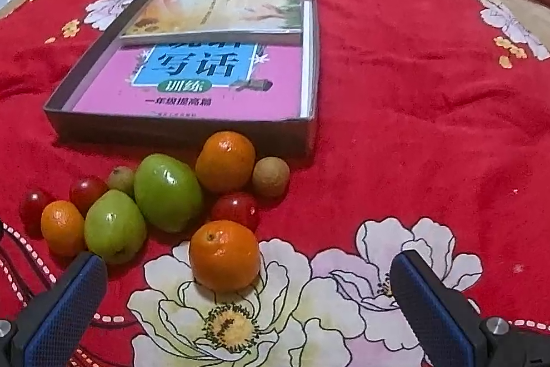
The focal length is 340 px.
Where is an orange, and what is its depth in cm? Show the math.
Pixel: (225, 253)
Endpoints: (190, 261), (259, 251)
Span in pixels = √((259 - 190)² + (261 - 251)²) = 70 px
Real span ≈ 3.8 cm
Distance = focal length · real span / span in pixels = 340 · 3.8 / 70 = 18.5 cm
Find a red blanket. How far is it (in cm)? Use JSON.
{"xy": [459, 145], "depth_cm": 23.2}
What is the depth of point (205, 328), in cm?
17.2
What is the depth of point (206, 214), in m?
0.22
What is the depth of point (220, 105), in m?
0.28
